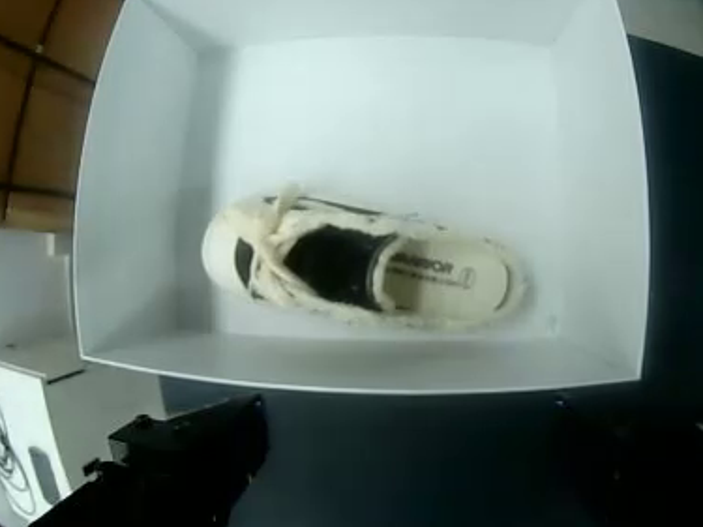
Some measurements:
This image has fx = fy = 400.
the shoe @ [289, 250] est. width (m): 0.077
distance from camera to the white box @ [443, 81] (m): 0.344
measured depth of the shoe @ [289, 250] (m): 0.279
